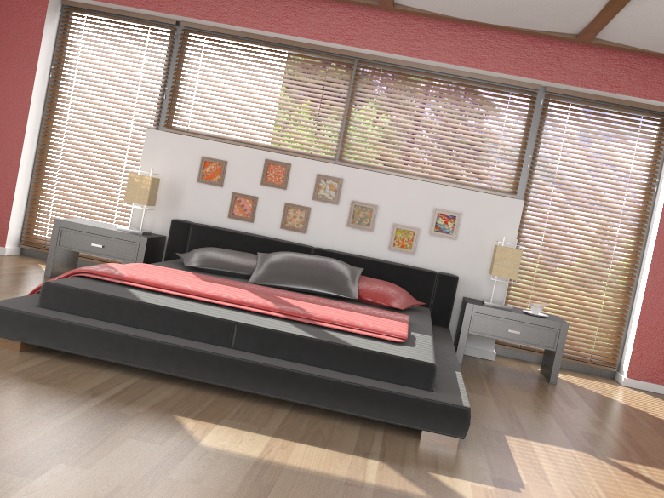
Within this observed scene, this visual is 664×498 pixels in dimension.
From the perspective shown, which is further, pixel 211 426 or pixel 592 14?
pixel 592 14

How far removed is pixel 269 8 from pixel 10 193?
2.52 metres

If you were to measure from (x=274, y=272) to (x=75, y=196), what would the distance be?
2.23 metres

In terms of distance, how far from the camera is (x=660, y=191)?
5596 mm

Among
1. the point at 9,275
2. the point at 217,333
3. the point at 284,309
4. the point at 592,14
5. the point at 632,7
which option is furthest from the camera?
the point at 9,275

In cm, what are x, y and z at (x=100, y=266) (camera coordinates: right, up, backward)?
(-120, -9, -395)

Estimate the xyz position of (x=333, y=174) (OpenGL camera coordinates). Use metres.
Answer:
(0.01, 0.56, -5.64)

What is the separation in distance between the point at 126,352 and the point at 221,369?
1.40 ft

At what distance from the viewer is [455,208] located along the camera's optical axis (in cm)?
555

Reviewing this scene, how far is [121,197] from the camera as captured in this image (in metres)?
6.12

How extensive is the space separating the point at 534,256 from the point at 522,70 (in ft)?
4.63

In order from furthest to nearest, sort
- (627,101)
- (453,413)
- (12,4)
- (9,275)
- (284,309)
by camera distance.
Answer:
1. (12,4)
2. (627,101)
3. (9,275)
4. (284,309)
5. (453,413)

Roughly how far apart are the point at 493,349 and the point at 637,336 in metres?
1.07

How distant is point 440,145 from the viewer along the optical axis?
5.83 m

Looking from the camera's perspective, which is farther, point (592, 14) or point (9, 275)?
point (9, 275)

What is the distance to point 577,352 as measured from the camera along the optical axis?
5.77m

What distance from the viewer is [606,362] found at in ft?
18.9

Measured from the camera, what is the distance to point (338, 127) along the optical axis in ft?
19.4

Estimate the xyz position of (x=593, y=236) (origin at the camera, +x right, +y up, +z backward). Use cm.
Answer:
(200, 10, -571)

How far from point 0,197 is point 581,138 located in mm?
4575

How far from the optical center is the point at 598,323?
5.79m

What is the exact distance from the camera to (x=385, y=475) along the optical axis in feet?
8.89

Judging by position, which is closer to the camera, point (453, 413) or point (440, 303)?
point (453, 413)
